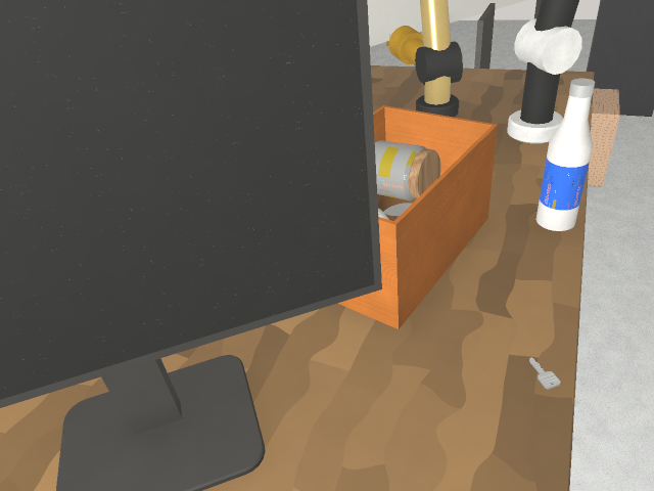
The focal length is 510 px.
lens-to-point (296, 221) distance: 478 millimeters
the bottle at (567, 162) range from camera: 743 millimeters
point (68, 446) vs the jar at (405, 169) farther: The jar at (405, 169)
